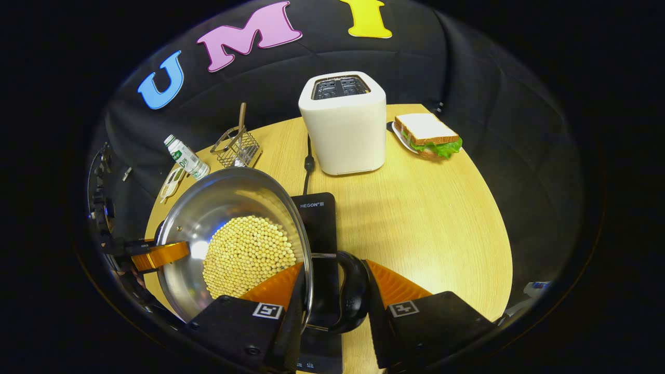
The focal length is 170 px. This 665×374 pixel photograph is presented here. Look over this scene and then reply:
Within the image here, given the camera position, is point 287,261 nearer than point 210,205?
Yes

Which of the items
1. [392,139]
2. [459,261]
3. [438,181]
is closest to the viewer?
[459,261]

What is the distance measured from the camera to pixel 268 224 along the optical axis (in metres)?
0.21

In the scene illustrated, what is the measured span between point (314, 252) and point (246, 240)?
100 mm

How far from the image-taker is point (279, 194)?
0.16 meters

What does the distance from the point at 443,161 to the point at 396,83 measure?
497mm

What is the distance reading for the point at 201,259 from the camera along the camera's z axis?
0.19 m

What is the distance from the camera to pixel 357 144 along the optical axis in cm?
23.7

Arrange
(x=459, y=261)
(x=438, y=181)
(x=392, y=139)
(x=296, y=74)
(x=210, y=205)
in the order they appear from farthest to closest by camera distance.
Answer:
(x=296, y=74), (x=392, y=139), (x=438, y=181), (x=210, y=205), (x=459, y=261)

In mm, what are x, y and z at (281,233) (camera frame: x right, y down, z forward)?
(-65, 61, 198)

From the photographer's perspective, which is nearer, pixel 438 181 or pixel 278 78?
pixel 438 181

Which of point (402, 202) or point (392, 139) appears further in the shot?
point (392, 139)

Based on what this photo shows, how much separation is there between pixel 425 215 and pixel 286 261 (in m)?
0.21

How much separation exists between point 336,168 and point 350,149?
54mm

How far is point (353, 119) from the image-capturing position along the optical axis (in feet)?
0.64

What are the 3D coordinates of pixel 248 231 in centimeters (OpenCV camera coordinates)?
(-12.1, 6.6, 21.1)

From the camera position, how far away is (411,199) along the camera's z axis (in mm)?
252

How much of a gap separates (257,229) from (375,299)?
7.38 inches

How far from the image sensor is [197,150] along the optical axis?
0.63 m

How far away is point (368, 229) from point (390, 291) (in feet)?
0.52

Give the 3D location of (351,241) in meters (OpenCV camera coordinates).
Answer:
(0.026, 0.084, 0.233)

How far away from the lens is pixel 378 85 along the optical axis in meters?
0.19

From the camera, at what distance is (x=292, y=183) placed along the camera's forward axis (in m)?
0.34
